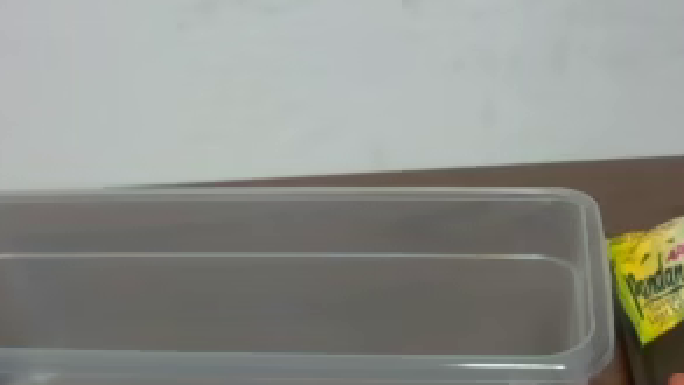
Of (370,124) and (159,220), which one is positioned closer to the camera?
(159,220)

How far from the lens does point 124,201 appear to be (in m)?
0.387

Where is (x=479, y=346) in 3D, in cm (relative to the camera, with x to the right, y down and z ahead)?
(6.8, 7.6, 36.5)

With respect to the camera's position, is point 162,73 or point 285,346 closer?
point 285,346

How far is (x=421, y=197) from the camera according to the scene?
0.348 m

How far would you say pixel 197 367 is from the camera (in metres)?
0.250

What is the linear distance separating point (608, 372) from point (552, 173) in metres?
0.255

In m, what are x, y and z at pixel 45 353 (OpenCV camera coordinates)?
(-0.097, 0.054, 0.268)

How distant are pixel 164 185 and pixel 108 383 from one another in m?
0.405

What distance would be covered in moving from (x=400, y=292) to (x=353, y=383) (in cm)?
13.2

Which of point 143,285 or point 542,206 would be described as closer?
point 542,206

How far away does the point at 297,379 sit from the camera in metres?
0.240

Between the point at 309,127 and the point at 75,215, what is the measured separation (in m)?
0.254

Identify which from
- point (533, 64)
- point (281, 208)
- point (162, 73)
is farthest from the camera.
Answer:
point (162, 73)

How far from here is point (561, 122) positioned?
592 mm

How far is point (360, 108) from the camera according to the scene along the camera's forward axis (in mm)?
609

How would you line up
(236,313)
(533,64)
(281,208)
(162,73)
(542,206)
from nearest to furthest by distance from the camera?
(542,206), (281,208), (236,313), (533,64), (162,73)

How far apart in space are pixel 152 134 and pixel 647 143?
0.395 meters

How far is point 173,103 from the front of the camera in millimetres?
627

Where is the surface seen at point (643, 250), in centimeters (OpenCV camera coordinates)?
(15.4, 2.9, 37.0)

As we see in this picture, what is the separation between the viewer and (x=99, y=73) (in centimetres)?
62.5

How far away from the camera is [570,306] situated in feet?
1.009

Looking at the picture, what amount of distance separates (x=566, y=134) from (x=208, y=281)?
0.330 metres
